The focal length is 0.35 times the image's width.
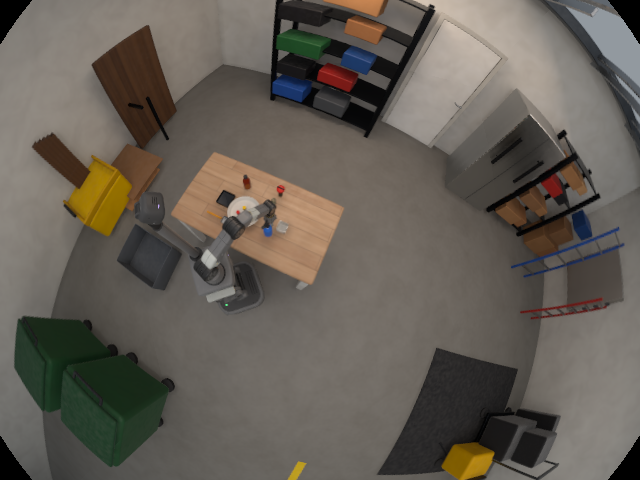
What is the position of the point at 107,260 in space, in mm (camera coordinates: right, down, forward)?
(-2689, 259, 1953)

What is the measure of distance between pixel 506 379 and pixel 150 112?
6926mm

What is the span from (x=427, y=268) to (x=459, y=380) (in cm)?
170.4

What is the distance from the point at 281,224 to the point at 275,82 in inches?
94.79

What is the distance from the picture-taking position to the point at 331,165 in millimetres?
2866

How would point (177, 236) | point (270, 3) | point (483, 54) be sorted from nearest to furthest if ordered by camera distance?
1. point (177, 236)
2. point (483, 54)
3. point (270, 3)

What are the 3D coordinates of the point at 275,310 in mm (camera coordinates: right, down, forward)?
(-459, 727, 2223)

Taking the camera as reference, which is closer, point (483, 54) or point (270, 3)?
point (483, 54)

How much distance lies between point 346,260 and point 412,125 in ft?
8.229

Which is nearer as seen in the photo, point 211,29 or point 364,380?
point 364,380

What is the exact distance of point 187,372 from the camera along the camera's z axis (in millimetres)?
1832

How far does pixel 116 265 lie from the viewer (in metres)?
1.970

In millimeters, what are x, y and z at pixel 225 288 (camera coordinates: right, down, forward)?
(-559, 287, 1236)

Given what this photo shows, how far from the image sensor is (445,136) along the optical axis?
3.152m

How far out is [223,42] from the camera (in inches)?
108.64

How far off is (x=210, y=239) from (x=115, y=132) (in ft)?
7.246

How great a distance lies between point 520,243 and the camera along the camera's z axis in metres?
3.257

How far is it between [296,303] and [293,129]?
2343 mm

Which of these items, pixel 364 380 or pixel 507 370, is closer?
pixel 364 380

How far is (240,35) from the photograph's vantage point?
2588 millimetres

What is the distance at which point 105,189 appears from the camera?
5.480 ft

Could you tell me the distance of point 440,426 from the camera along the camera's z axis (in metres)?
2.028

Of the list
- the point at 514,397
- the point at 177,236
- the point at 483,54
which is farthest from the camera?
the point at 514,397
